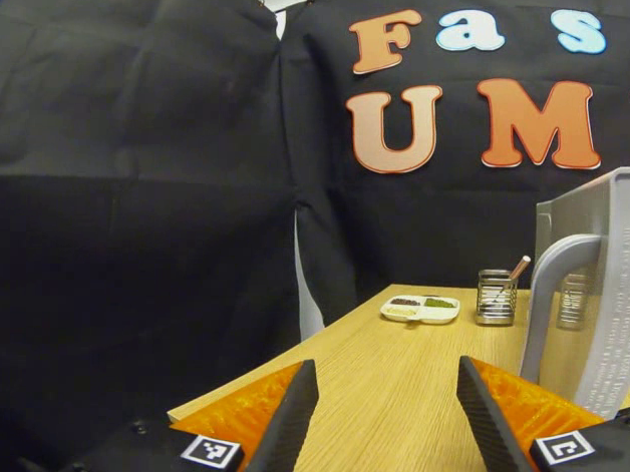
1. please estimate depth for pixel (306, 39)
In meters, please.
1.072
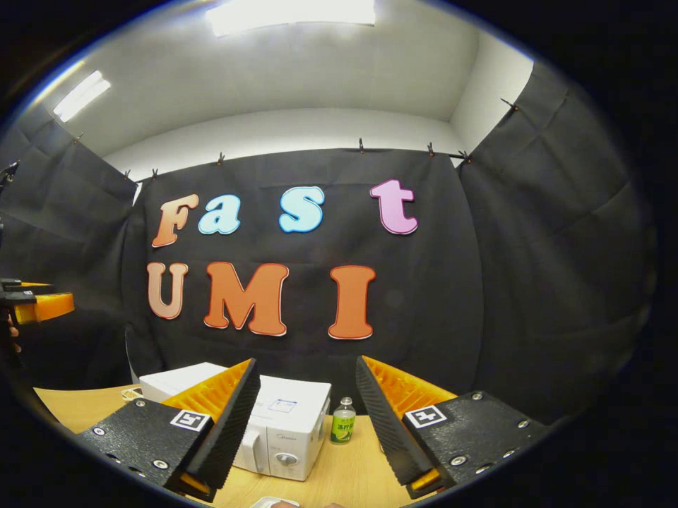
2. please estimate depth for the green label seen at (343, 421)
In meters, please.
0.460
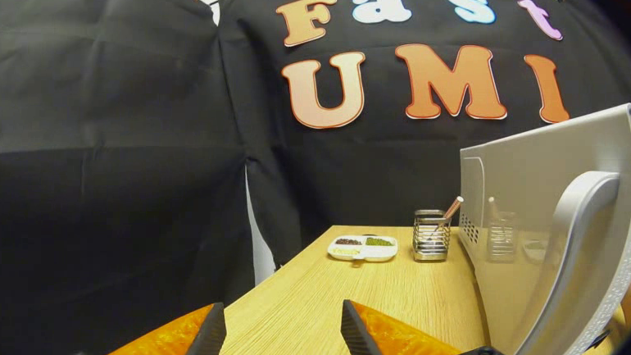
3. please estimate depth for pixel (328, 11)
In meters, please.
0.882
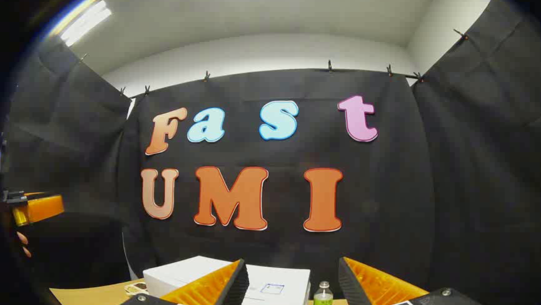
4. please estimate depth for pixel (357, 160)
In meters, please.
0.799
